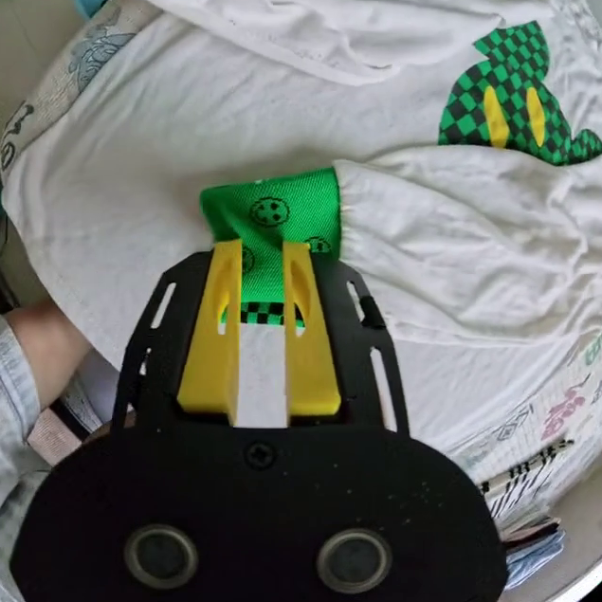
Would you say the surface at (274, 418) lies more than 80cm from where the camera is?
No
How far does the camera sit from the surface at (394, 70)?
Approximately 17.8cm.
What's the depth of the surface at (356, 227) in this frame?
I'd say 21.0cm.
